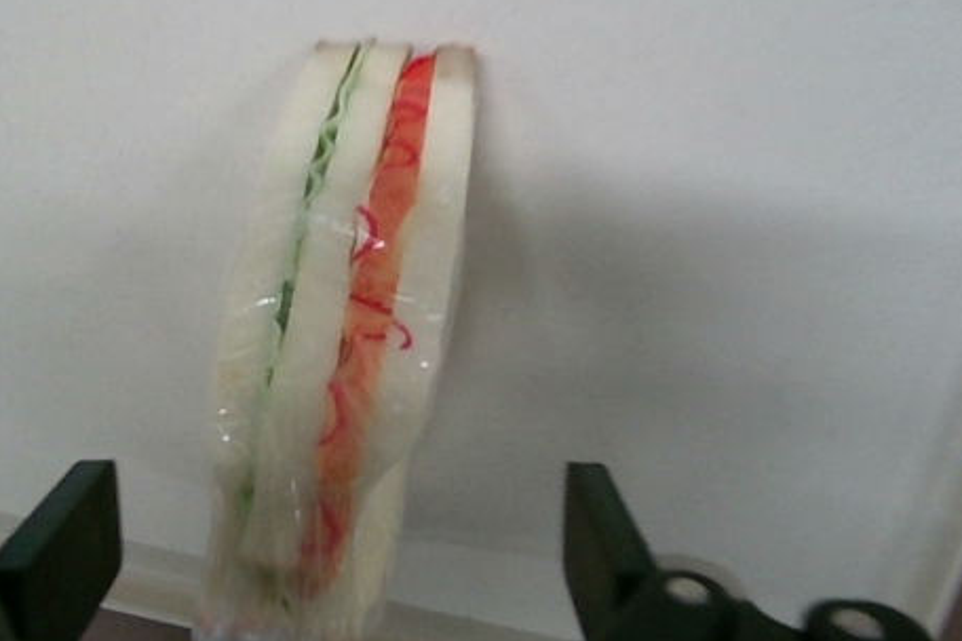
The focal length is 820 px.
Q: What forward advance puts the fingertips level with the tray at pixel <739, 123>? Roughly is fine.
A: ~7 cm
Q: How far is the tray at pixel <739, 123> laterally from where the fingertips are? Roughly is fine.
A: right: 10 cm
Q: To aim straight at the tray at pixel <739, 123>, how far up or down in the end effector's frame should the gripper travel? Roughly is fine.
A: up: 7 cm
